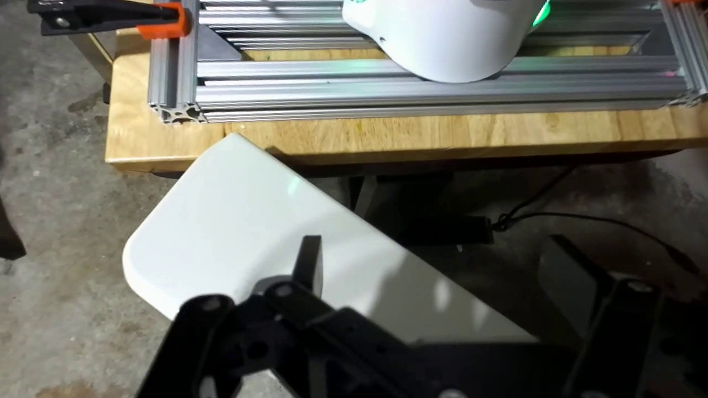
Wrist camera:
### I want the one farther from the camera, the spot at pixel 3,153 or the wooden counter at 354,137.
the spot at pixel 3,153

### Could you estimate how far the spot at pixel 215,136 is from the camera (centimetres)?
about 36.4 cm

